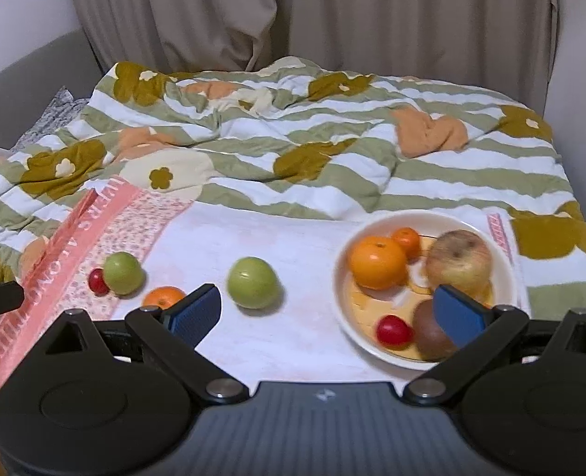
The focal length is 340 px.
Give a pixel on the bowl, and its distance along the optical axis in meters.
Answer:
[502, 266], 0.330 meters

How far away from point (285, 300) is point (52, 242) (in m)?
0.392

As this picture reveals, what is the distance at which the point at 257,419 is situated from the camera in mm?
52

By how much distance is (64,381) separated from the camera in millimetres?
54

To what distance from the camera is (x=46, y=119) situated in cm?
113.7

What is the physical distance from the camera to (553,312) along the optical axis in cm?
43.3

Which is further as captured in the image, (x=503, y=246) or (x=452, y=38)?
(x=452, y=38)

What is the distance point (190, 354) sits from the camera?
74 millimetres

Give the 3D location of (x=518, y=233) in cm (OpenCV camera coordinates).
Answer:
(40.3, 0.0, 52.7)

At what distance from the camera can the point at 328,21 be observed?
47.62 inches

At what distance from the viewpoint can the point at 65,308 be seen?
39.9cm

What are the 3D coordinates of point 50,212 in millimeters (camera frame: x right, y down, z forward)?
(-744, -56, 865)

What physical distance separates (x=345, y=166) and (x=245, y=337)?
510mm

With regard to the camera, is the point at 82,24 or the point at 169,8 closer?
the point at 169,8

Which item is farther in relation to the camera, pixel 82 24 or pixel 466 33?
pixel 82 24

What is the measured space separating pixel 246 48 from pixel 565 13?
129.0 centimetres

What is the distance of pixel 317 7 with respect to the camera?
3.785ft

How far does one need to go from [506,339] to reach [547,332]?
0.017 metres
